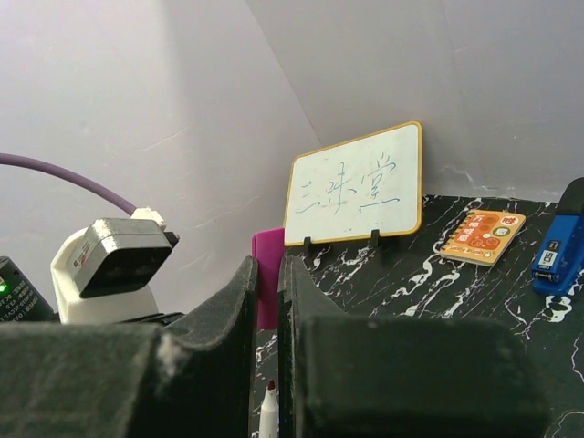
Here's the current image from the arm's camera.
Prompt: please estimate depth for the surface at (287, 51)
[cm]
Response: 77.7 centimeters.

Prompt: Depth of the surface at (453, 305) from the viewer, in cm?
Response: 44.3 centimeters.

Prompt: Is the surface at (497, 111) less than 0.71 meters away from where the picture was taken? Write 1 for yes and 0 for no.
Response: 1

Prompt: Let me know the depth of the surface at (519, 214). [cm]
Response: 50.4 centimeters.

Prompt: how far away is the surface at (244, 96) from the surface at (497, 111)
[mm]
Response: 501 millimeters.

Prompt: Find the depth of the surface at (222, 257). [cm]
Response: 80.7 centimeters.

